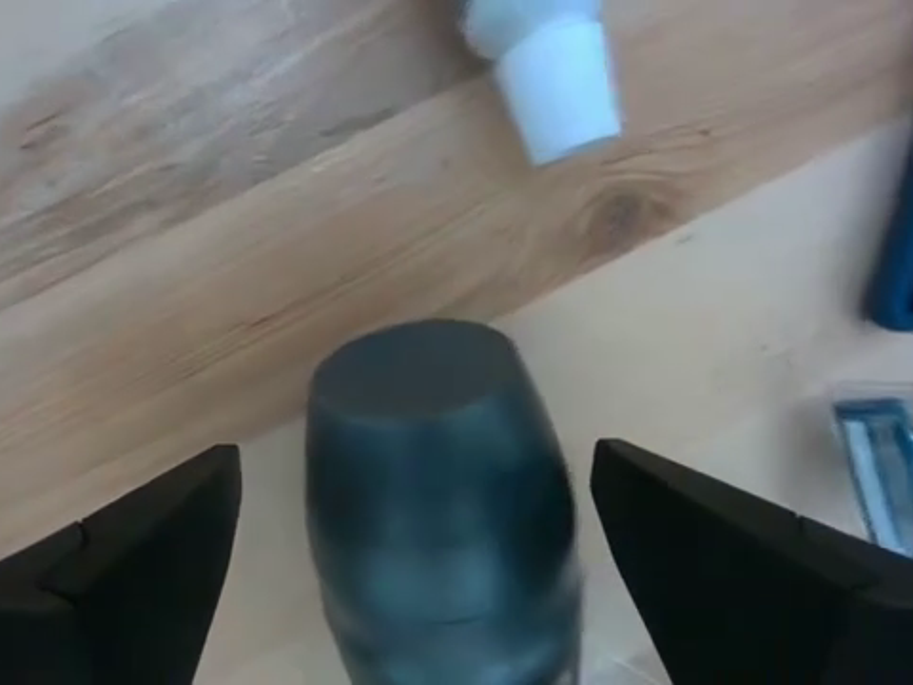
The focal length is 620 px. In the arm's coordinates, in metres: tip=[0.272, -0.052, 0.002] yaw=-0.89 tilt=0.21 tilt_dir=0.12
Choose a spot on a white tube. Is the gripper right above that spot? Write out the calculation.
White tube: pixel (539, 37)
Going straight down, the gripper lands at: (424, 455)
Gap right in the image ≈ 0.015 m
Gap up in the image ≈ 0.068 m
Image right, in the arm's axes = (cos(yaw), sin(yaw)) = (cos(-0.89), sin(-0.89)) = (0.629, -0.777)
Image up, in the arm's axes = (-sin(yaw), cos(yaw)) = (0.777, 0.629)
Move = gap right × image right + gap up × image up = 0.015 × (0.629, -0.777) + 0.068 × (0.777, 0.629) = (0.062, 0.031) m
Target = tip + move = (0.272, -0.052) + (0.062, 0.031) = (0.334, -0.021) m
Distance to move = √(0.062² + 0.031²) = 0.069 m
Lined up (within 0.02 m)? 0.069 ≥ 0.02, so no
